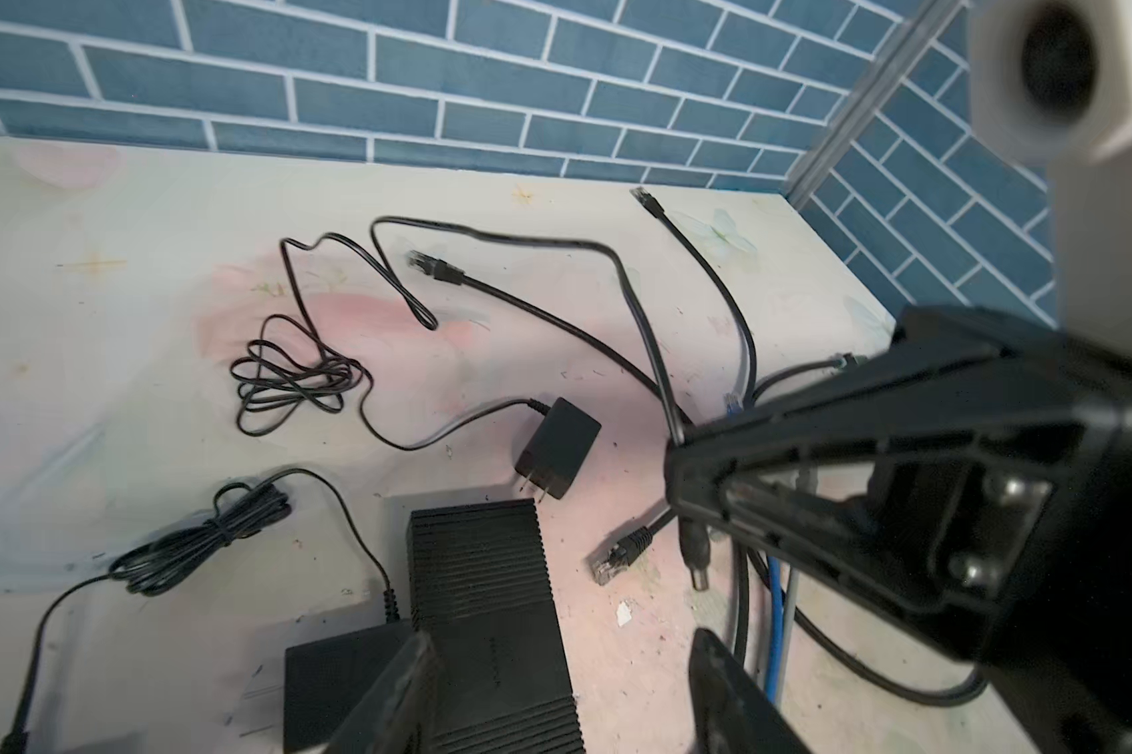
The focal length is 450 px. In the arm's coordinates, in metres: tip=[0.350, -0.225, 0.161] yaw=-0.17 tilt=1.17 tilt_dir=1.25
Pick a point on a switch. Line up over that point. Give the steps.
Switch: pixel (490, 618)
Spot straight below the gripper: (453, 716)
Error right in the picture ≈ 0.012 m
Error up in the picture ≈ 0.036 m
Picture right, in the arm's axes = (cos(yaw), sin(yaw)) = (cos(-0.17), sin(-0.17)) = (0.986, -0.169)
Picture up, in the arm's axes = (-sin(yaw), cos(yaw)) = (0.169, 0.986)
Move = error right * picture right + error up * picture up = 0.012 * (0.986, -0.169) + 0.036 * (0.169, 0.986) = (0.018, 0.033) m
New position = tip + move = (0.350, -0.225) + (0.018, 0.033) = (0.368, -0.192) m
Distance to move = sqrt(0.018^2 + 0.033^2) = 0.038 m
Already lined up (within 0.02 m)? 0.038 >= 0.02, so no
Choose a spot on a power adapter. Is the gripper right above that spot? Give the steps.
Power adapter: pixel (560, 448)
Spot straight below the gripper: (453, 716)
Error right in the picture ≈ 0.047 m
Error up in the picture ≈ 0.128 m
Picture right, in the arm's axes = (cos(yaw), sin(yaw)) = (cos(-0.17), sin(-0.17)) = (0.986, -0.169)
Picture up, in the arm's axes = (-sin(yaw), cos(yaw)) = (0.169, 0.986)
Move = error right * picture right + error up * picture up = 0.047 * (0.986, -0.169) + 0.128 * (0.169, 0.986) = (0.068, 0.118) m
New position = tip + move = (0.350, -0.225) + (0.068, 0.118) = (0.418, -0.107) m
Distance to move = sqrt(0.068^2 + 0.118^2) = 0.136 m
Lined up (within 0.02 m)? 0.136 >= 0.02, so no
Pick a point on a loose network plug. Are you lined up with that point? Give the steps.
Loose network plug: pixel (617, 558)
Spot straight below the gripper: (453, 716)
Error right in the picture ≈ 0.087 m
Error up in the picture ≈ 0.074 m
Picture right, in the arm's axes = (cos(yaw), sin(yaw)) = (cos(-0.17), sin(-0.17)) = (0.986, -0.169)
Picture up, in the arm's axes = (-sin(yaw), cos(yaw)) = (0.169, 0.986)
Move = error right * picture right + error up * picture up = 0.087 * (0.986, -0.169) + 0.074 * (0.169, 0.986) = (0.098, 0.058) m
New position = tip + move = (0.350, -0.225) + (0.098, 0.058) = (0.448, -0.167) m
Distance to move = sqrt(0.098^2 + 0.058^2) = 0.114 m
Lined up (within 0.02 m)? 0.114 >= 0.02, so no
